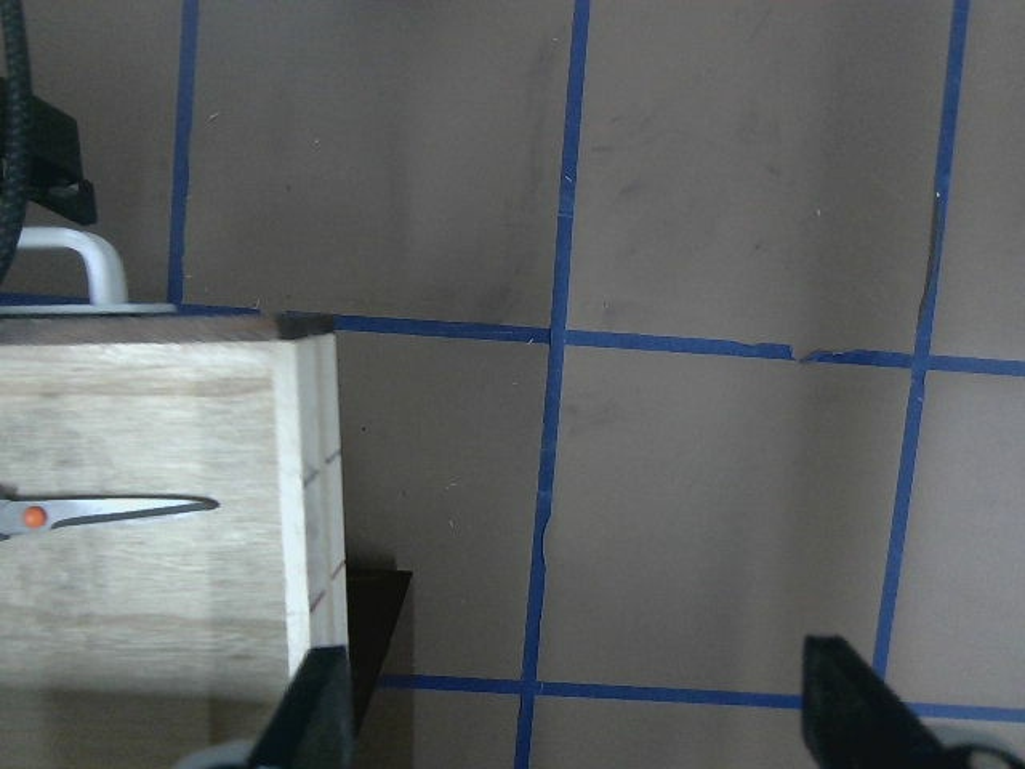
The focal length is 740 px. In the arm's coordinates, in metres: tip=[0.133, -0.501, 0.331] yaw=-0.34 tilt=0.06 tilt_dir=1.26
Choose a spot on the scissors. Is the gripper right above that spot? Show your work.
Scissors: at (23, 516)
Where the gripper would land: (539, 453)
Offset right in the picture: about -0.236 m
Offset up in the picture: about -0.003 m
Picture right, in the arm's axes = (cos(yaw), sin(yaw)) = (cos(-0.34), sin(-0.34)) = (0.943, -0.333)
Picture up, in the arm's axes = (-sin(yaw), cos(yaw)) = (0.333, 0.943)
Move = offset right * picture right + offset up * picture up = -0.236 * (0.943, -0.333) + (-0.003) * (0.333, 0.943) = (-0.224, 0.076) m
Target = tip + move = (0.133, -0.501) + (-0.224, 0.076) = (-0.091, -0.425) m
Distance to move = sqrt((-0.224)^2 + 0.076^2) = 0.237 m
Lined up (within 0.02 m)? 0.237 >= 0.02, so no
